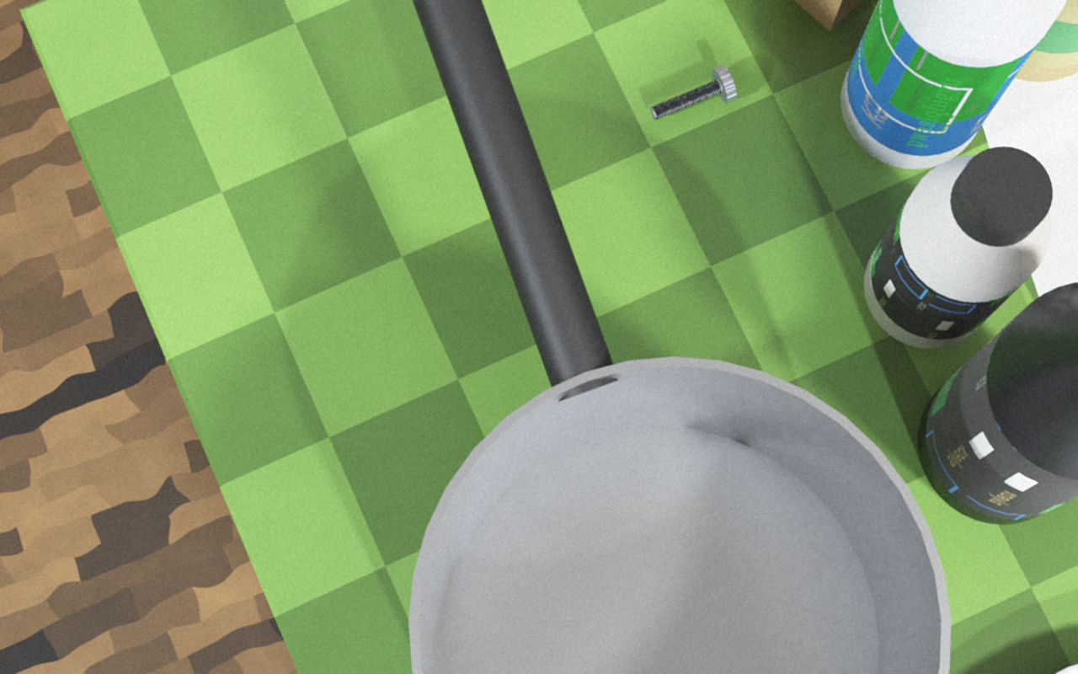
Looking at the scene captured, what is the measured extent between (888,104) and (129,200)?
0.292 m

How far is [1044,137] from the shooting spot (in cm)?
68.7

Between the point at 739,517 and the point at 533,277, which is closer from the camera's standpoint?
the point at 533,277

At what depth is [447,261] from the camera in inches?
26.58

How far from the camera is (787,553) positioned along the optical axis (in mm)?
644

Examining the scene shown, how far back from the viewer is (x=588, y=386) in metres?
0.568

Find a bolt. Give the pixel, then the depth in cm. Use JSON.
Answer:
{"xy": [699, 94], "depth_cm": 68.1}

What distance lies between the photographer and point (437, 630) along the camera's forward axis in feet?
2.020

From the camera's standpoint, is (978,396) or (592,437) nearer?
(978,396)

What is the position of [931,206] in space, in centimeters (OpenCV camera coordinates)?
(13.1, -4.3, 58.3)

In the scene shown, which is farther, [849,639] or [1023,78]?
[1023,78]

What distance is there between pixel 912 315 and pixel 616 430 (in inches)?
4.59

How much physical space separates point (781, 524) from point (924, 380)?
0.079 meters

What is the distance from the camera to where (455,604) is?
2.100ft

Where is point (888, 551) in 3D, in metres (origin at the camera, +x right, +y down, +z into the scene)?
(0.120, 0.074, 0.602)

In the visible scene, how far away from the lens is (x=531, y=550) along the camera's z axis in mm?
645

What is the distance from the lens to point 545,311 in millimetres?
570
